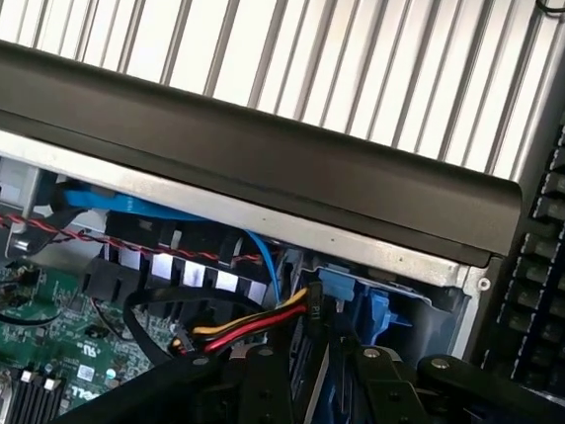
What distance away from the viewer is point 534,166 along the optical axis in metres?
0.312

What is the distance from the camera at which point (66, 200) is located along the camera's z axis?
190mm

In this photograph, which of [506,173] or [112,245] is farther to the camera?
[506,173]

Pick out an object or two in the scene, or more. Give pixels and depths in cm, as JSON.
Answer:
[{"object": "disk", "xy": [315, 357], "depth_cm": 17.5}]

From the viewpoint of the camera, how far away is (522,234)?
29.8 centimetres

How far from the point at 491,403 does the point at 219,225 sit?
16.7 centimetres

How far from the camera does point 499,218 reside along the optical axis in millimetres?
151

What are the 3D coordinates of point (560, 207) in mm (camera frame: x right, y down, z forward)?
(204, -4, 282)

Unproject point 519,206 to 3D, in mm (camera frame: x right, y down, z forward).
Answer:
(93, -2, 151)

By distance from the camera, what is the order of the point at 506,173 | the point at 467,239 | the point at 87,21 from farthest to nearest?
1. the point at 87,21
2. the point at 506,173
3. the point at 467,239

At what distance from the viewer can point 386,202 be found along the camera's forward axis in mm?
153

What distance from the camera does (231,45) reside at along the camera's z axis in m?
0.335

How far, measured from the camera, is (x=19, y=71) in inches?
6.47

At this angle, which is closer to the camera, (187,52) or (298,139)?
(298,139)

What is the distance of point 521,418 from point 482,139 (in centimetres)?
28.7

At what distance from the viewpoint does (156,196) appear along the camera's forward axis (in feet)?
0.527

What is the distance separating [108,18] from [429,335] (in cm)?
35.6

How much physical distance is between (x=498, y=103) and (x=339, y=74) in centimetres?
13.4
